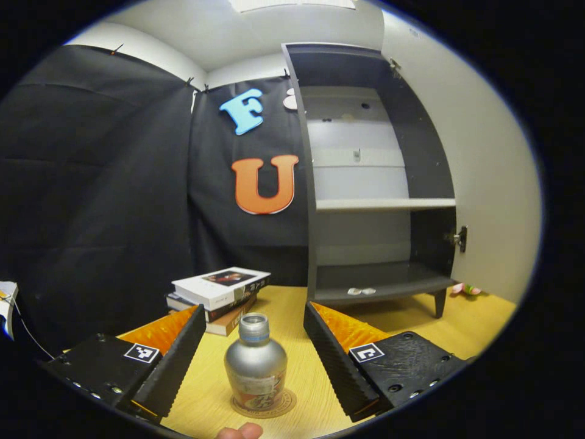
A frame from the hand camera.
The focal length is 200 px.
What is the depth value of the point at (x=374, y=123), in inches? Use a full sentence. The point at (x=374, y=123) has a depth from the camera of 24.5 inches.
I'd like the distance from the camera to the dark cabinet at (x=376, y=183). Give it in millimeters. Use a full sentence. The dark cabinet at (x=376, y=183) lies at roughly 618 millimeters from the camera.
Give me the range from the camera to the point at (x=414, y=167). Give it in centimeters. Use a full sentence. In this image, the depth of the point at (x=414, y=167) is roughly 53.4 centimeters.
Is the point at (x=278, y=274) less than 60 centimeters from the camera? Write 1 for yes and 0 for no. 0
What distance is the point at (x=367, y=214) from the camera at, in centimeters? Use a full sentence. The camera is separated from the point at (x=367, y=214) by 59.6 centimeters.
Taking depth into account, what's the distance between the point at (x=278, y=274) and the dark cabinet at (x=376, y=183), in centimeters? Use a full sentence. The distance of the point at (x=278, y=274) from the dark cabinet at (x=376, y=183) is about 56.4 centimeters.
